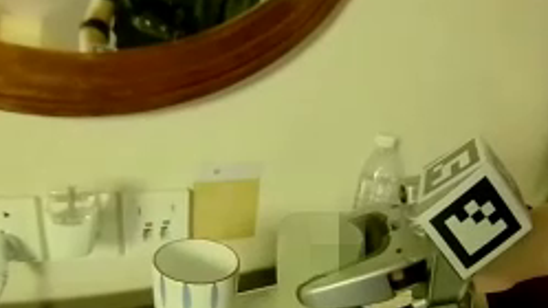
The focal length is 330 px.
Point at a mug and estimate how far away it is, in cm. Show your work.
Position in the image: (196, 284)
Opposite edges: (152, 294), (234, 299)
Size in pixels = √((234 − 152)² + (299 − 294)²) = 82 px
Actual size ≈ 7.0 cm
Depth = focal length × actual size / size in pixels = 330 × 7.0 / 82 = 28.2 cm
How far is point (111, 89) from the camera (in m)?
0.343
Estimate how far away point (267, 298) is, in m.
0.386
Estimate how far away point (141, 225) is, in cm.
42.2
